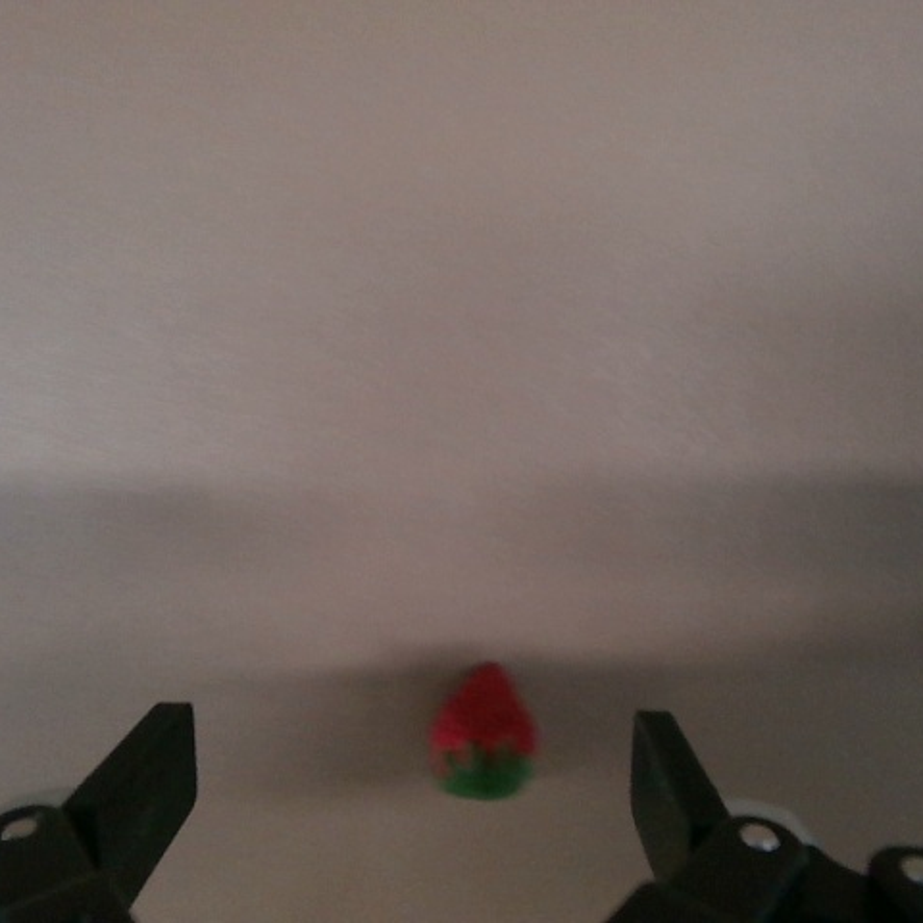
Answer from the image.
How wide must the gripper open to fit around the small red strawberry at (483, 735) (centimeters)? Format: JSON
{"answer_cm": 3.2}

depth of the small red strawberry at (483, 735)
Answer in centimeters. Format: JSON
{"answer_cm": 21.8}

